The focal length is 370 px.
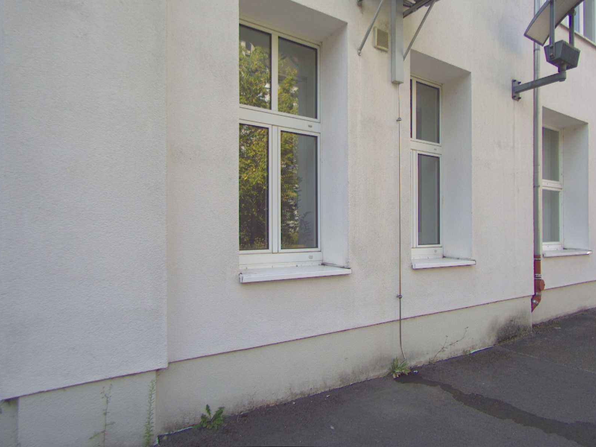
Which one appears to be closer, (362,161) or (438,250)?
(362,161)

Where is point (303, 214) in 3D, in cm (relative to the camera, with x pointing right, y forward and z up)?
(6, 425, 10)

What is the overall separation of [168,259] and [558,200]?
765 cm

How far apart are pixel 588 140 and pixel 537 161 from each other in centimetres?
153

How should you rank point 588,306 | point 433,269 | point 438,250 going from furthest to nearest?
point 588,306 > point 438,250 > point 433,269

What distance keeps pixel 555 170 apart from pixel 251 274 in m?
6.90

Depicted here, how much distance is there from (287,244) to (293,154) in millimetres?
1035

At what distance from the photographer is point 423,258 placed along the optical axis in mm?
4737

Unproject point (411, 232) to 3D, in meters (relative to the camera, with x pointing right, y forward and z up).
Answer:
(1.40, 4.61, -0.11)

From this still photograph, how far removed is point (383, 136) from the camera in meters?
3.79

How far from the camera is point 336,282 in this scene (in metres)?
3.33

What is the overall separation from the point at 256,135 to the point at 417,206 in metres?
3.08

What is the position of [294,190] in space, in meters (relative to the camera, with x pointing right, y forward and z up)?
(-0.04, 3.85, 0.33)

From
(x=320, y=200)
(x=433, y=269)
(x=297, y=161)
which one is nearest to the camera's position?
(x=320, y=200)

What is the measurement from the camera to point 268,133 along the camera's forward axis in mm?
3481

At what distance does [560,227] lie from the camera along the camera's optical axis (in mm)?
7306

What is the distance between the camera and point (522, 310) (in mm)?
5335

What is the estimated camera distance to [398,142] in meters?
3.87

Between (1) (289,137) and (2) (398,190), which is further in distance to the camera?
(2) (398,190)

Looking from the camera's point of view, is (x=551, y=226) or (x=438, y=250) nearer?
(x=438, y=250)

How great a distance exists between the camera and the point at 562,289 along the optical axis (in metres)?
6.50

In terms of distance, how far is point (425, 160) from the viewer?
16.0ft

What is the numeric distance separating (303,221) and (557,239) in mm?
5849
